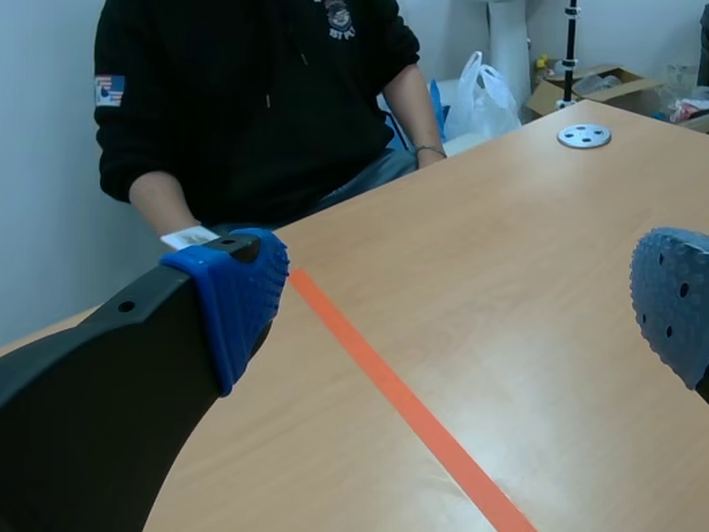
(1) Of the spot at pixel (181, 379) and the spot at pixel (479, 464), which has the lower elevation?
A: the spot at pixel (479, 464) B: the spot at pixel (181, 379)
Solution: A: the spot at pixel (479, 464)
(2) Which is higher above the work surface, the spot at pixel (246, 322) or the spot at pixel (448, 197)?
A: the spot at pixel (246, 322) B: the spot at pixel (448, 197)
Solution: A: the spot at pixel (246, 322)
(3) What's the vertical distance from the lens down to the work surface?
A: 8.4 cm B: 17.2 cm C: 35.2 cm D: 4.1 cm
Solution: C: 35.2 cm
